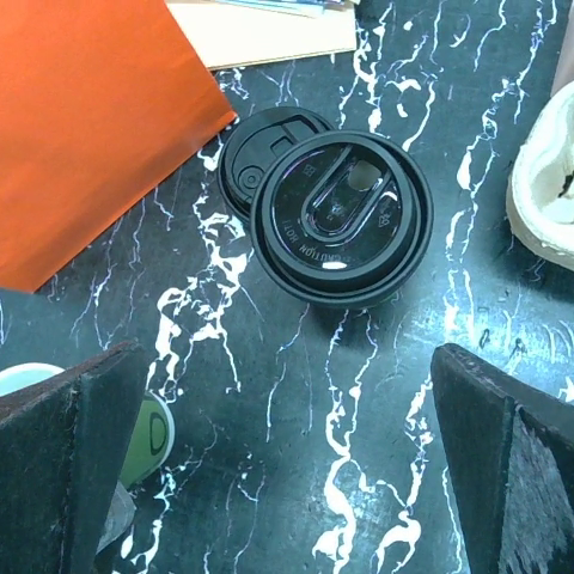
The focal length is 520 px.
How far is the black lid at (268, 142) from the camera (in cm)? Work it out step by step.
Physical size ≈ 7.4 cm
Edge pixels: (223, 192), (300, 109)
Size in the image = √((300 - 223)² + (192 - 109)²) = 113 px
Distance from the camera = focal length · physical size / size in the image = 520 · 7.4 / 113 = 34.1 cm
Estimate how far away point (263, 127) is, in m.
0.344
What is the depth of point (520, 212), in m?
0.276
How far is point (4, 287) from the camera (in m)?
0.405
